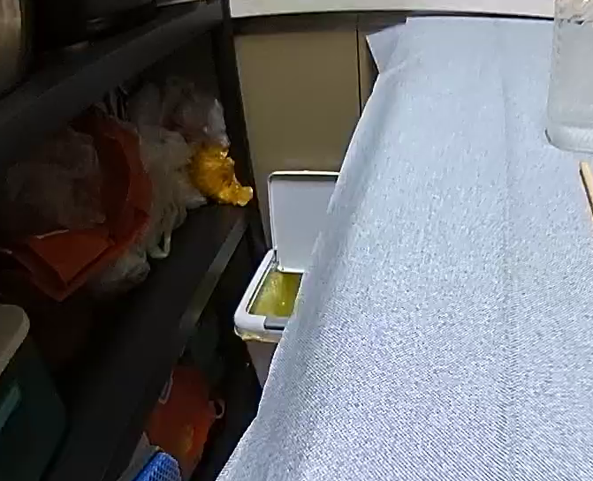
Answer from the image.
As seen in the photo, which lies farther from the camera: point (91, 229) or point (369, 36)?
Point (369, 36).

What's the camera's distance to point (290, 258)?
108.8cm.

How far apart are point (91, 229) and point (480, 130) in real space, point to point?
51.9cm.

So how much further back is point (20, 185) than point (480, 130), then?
22.7cm.

